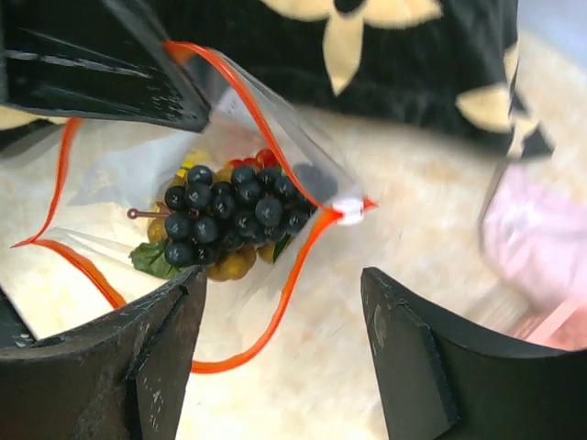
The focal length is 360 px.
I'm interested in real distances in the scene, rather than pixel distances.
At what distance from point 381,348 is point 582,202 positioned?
425 millimetres

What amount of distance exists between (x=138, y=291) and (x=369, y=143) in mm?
315

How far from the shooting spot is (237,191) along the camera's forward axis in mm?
241

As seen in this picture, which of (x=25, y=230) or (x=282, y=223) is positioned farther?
(x=25, y=230)

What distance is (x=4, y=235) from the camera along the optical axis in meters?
0.41

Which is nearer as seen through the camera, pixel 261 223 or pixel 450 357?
pixel 450 357

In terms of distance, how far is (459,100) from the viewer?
366mm

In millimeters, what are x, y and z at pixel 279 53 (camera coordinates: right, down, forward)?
(-15, -174, 368)

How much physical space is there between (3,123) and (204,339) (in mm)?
324

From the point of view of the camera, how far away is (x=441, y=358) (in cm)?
7.3

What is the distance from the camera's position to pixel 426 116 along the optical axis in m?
0.38

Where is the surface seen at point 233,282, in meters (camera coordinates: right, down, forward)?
(-0.065, 0.065, 0.390)

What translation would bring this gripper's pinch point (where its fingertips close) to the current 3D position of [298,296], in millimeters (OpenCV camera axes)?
(9, 58, 235)

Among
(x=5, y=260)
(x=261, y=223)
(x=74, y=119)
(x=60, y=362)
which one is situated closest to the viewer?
(x=60, y=362)

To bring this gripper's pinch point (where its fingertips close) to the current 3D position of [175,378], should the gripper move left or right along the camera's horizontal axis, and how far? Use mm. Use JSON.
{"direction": "left", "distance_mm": 32}

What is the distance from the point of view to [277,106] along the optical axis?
17.2cm

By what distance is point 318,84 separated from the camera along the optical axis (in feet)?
1.26

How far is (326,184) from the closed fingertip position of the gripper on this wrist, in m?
0.06

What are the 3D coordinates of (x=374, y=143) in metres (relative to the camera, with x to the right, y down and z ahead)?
(0.099, -0.097, 0.437)

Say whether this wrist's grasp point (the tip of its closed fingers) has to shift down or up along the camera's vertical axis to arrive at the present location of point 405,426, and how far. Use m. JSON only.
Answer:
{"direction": "down", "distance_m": 0.034}

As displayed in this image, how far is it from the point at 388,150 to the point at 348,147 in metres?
0.05

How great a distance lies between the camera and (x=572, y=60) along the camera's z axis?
469mm

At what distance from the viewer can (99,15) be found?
5.02 inches

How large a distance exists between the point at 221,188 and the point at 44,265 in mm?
292

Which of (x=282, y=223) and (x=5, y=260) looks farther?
(x=5, y=260)

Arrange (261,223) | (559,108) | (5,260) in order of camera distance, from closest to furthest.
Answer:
(261,223) → (5,260) → (559,108)

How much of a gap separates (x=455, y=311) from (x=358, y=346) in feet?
0.36
